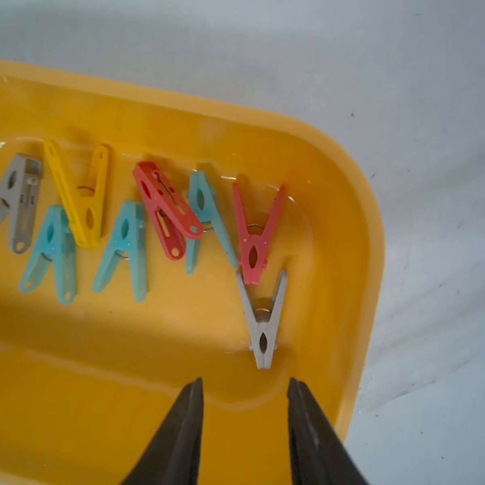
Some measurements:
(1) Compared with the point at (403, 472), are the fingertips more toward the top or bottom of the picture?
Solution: top
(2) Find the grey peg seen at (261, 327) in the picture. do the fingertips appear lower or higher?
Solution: lower
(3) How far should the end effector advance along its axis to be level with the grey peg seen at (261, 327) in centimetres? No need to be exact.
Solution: 6 centimeters
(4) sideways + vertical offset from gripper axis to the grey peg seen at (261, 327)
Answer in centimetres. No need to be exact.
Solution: 1 centimeter right; 3 centimeters down
